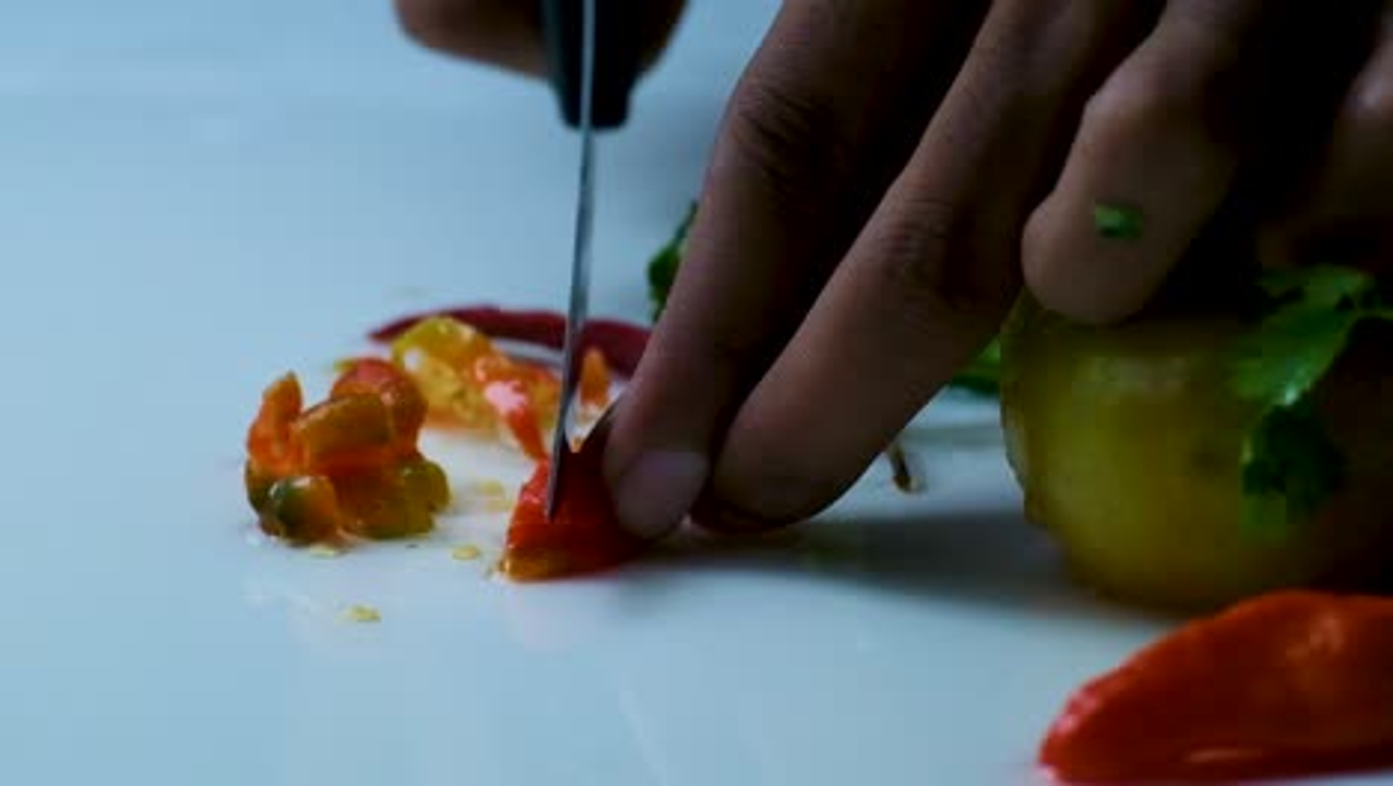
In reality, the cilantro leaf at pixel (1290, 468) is 17mm wide.
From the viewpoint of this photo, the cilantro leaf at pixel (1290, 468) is 504mm away.
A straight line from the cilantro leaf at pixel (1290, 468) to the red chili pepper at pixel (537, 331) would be 195mm long.
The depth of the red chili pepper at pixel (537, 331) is 670mm.
